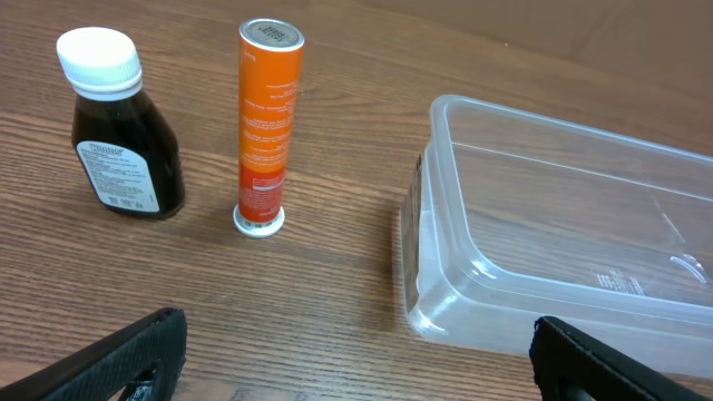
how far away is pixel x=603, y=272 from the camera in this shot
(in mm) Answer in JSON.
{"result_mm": 300}
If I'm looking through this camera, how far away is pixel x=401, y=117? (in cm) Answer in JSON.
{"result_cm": 37.3}
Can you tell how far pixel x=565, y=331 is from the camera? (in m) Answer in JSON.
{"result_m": 0.082}
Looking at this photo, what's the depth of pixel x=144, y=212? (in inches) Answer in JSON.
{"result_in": 8.8}
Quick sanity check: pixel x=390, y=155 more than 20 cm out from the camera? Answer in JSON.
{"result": true}
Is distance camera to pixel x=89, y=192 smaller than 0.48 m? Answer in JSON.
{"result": true}
